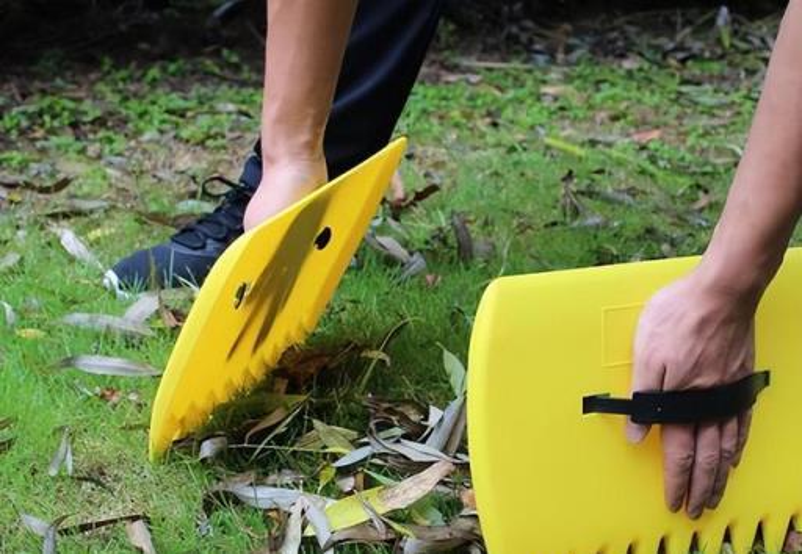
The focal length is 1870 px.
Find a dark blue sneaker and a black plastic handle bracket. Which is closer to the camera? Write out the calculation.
Dark blue sneaker: pixel (190, 243), depth ≈ 198.3 cm
Black plastic handle bracket: pixel (683, 402), depth ≈ 133.9 cm
Depths: 133.9 < 198.3
Closer to the camera: black plastic handle bracket
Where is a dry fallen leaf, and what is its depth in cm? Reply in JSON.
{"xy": [387, 496], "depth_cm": 144.2}
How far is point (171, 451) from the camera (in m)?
1.53
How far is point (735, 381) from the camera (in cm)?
136.1
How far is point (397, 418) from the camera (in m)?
1.58
